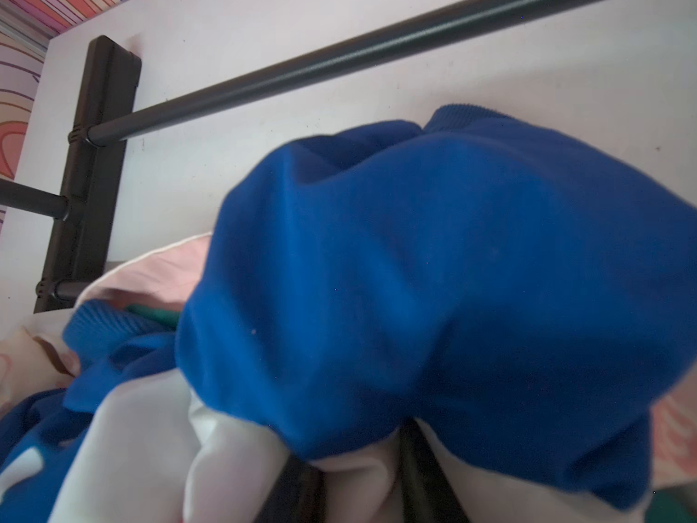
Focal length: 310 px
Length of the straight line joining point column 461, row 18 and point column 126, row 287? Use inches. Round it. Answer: 9 inches
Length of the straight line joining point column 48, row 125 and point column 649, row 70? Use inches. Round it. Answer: 27 inches
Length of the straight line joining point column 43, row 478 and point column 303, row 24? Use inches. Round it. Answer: 13 inches
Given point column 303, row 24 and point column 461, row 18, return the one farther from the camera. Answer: point column 303, row 24
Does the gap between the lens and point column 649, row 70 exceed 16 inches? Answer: no
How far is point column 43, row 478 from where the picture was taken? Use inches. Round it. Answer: 4 inches
